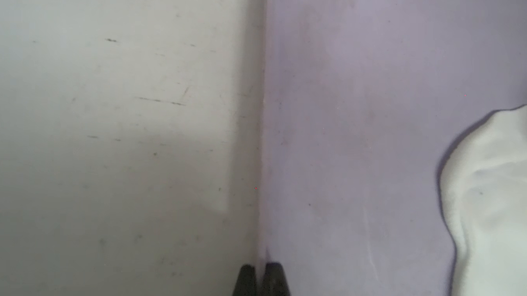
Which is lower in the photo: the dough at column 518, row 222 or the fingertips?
the fingertips

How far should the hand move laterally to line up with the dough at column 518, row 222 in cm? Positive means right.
11.7

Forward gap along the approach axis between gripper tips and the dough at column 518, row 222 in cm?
2.4

